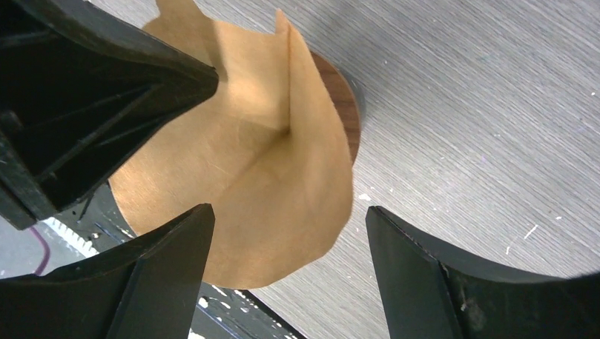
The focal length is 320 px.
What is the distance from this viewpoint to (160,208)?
0.488ft

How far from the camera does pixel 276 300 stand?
1.290 feet

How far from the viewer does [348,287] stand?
362 mm

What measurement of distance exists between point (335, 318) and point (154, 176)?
0.31 metres

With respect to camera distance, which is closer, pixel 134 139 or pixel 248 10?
pixel 134 139

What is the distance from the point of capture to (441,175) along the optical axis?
30.5cm

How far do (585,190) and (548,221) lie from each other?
0.04 metres

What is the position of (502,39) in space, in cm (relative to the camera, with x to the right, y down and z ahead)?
(16.6, -10.7, 26.4)

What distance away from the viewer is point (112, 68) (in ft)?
0.29

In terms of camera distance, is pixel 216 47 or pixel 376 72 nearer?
pixel 216 47

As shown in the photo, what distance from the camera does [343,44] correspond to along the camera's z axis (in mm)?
295

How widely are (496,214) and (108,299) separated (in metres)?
0.33

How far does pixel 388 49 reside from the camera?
287 millimetres

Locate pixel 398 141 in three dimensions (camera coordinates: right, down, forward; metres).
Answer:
(0.093, -0.027, 0.306)

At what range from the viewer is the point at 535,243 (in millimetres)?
300

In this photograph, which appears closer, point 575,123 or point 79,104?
point 79,104

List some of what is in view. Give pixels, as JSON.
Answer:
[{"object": "filter", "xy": [243, 183]}]

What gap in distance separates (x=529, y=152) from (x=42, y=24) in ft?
1.09
